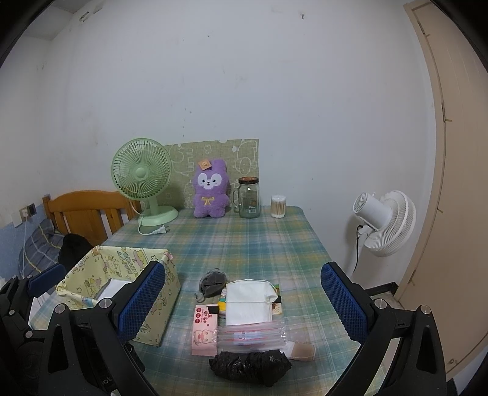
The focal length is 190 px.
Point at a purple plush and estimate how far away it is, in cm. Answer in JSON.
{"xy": [210, 199], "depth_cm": 68.1}
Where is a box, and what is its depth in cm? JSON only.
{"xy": [104, 263], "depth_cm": 33.0}
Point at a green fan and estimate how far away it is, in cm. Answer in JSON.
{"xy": [141, 164], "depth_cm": 54.0}
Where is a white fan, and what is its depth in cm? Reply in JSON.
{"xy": [390, 216], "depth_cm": 57.4}
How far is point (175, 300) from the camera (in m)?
0.33
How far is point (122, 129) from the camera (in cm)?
67.8
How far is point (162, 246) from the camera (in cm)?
51.4
